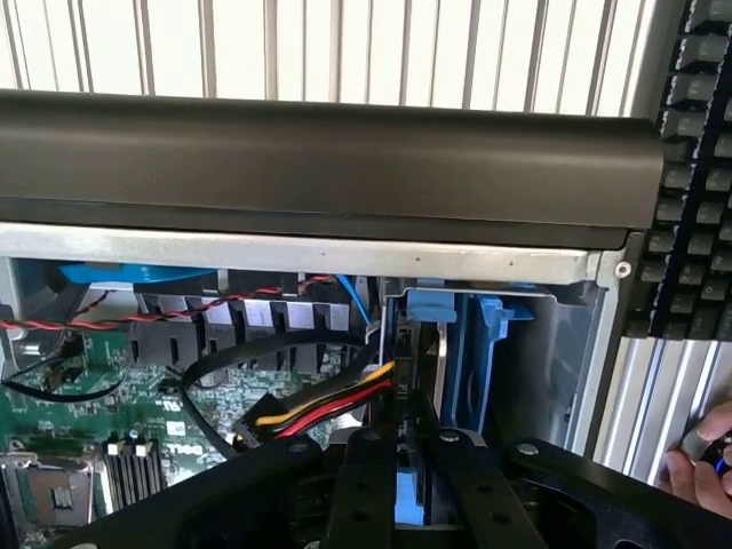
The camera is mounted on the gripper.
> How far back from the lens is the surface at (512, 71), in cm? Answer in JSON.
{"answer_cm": 27.7}
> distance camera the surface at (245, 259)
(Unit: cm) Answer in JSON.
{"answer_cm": 13.5}
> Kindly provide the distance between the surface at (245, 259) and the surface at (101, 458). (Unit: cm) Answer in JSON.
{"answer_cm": 29.6}
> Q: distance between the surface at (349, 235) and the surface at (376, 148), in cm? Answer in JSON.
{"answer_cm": 2.6}
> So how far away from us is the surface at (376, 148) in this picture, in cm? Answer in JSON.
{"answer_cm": 12.5}
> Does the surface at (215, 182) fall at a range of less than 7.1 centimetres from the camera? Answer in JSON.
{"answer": false}
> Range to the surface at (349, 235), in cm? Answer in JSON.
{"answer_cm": 13.2}
